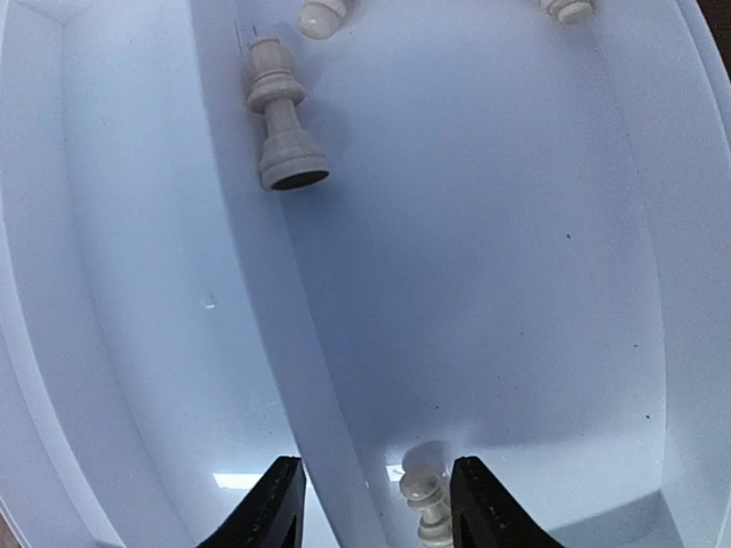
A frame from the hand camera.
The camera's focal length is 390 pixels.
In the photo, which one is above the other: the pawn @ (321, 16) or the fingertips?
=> the pawn @ (321, 16)
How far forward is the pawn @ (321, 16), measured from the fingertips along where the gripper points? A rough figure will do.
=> about 0.04 meters
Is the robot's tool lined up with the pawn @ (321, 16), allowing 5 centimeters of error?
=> no
